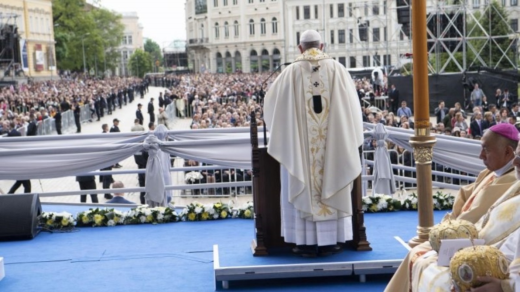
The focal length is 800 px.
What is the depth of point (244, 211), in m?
9.227
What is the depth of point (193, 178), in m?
13.281
